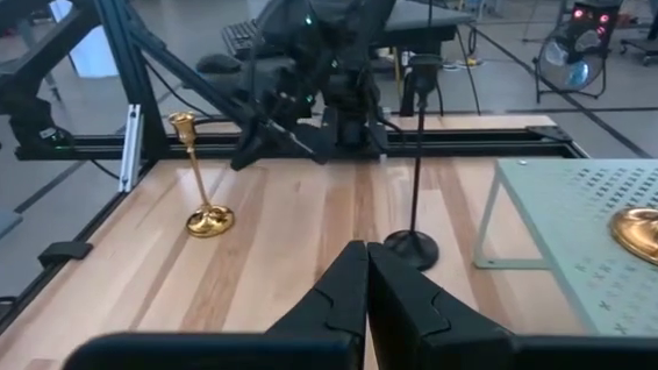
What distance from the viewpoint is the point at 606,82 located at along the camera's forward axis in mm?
3194

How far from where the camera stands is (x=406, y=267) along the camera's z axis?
0.277ft

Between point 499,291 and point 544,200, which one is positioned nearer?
point 544,200

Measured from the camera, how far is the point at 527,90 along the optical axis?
124.41 inches

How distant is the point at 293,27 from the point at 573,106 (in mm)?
3065

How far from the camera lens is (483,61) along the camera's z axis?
12.694ft

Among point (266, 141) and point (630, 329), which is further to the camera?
point (266, 141)

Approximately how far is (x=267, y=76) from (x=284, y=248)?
213mm

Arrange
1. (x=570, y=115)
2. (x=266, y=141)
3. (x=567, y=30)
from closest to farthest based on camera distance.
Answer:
(x=266, y=141) < (x=570, y=115) < (x=567, y=30)

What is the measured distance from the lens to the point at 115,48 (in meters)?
0.594

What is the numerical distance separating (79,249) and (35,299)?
7.7 cm

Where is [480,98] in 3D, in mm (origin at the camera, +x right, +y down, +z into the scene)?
(1235, -705, 3074)

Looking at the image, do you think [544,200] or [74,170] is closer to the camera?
[544,200]

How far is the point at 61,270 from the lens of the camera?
46.2cm

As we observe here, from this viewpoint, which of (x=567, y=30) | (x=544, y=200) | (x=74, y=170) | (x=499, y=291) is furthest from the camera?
(x=567, y=30)

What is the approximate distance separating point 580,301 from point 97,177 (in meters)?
0.733

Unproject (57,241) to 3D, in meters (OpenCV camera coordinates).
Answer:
(-0.387, 0.080, 0.534)

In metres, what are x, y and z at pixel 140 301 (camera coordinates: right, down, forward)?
(-0.210, 0.130, 0.416)

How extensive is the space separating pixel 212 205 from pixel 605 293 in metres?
0.481

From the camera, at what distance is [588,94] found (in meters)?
2.993

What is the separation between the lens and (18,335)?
0.384 meters

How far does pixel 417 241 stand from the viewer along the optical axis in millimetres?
454

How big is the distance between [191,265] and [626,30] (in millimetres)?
5188
